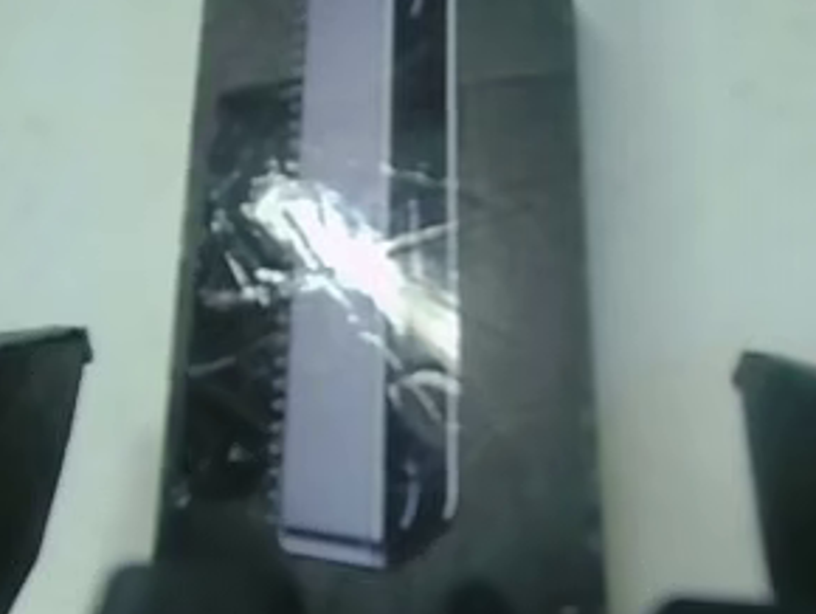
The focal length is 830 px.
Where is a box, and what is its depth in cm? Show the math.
Position in the image: (381, 367)
Endpoints: (182, 279), (584, 259)
Size in the image = sqrt((584 - 182)^2 + (279 - 259)^2) = 402 px
Actual size ≈ 5.2 cm
Depth = focal length * actual size / size in the image = 830 * 5.2 / 402 = 10.7 cm
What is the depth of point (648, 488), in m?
0.118
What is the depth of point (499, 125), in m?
0.107
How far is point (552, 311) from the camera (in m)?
0.100
